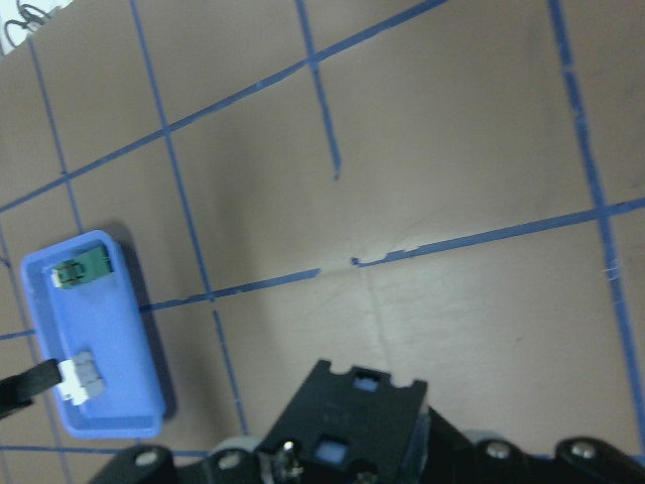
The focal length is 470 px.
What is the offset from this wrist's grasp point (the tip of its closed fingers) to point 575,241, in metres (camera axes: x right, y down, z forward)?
(0.224, -0.058, 0.280)

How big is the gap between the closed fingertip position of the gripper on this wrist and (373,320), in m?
0.396

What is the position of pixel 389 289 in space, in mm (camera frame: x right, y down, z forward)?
(74, 55, 537)

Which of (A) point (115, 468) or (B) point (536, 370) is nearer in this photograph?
(A) point (115, 468)

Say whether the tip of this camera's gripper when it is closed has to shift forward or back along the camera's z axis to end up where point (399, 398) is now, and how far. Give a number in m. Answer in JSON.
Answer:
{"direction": "back", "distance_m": 0.035}

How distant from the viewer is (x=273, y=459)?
113 mm

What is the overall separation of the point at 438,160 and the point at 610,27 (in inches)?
7.22

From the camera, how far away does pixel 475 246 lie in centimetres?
48.4

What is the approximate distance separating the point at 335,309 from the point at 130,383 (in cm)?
42.0

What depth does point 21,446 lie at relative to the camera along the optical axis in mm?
986

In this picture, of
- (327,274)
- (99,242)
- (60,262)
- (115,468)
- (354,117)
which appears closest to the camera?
(115,468)

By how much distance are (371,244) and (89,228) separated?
1.624 feet

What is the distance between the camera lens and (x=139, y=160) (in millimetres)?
689

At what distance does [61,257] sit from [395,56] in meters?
0.641

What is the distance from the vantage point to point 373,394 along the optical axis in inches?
5.00

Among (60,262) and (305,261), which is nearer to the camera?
(305,261)

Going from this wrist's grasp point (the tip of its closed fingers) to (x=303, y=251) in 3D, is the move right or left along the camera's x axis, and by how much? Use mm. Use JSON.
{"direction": "left", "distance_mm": 38}

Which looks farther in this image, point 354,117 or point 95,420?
point 95,420

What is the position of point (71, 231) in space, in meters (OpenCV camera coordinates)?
(-0.427, -0.018, 0.789)

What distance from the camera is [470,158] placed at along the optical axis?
1.549ft

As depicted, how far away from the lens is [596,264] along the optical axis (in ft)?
1.430

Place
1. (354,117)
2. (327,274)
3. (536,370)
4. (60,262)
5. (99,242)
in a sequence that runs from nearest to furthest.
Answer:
(536,370) < (354,117) < (327,274) < (99,242) < (60,262)

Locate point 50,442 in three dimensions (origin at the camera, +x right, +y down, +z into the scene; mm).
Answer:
(-544, 398, 927)

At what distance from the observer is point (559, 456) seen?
10.7 centimetres

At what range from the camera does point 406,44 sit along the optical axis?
1.584ft

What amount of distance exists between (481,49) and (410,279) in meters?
0.244

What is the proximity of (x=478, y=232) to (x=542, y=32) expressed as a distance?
7.60 inches
